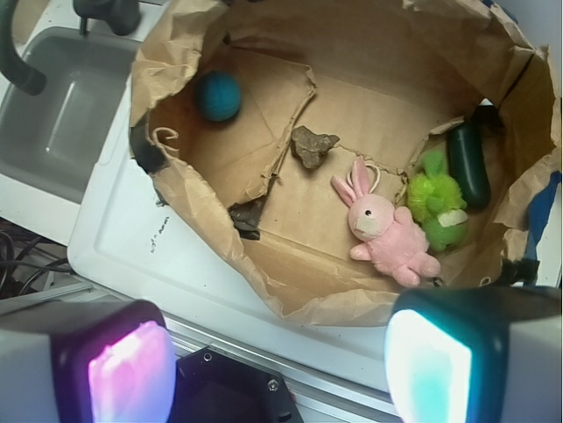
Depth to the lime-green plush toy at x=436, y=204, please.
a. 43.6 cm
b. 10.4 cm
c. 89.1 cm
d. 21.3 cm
d
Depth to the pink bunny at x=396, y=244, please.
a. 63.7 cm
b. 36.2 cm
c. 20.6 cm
c
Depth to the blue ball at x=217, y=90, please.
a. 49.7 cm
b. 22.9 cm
b
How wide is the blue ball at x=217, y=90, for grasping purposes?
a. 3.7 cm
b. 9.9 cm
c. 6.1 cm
a
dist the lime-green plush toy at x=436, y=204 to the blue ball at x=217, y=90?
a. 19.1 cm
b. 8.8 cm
a
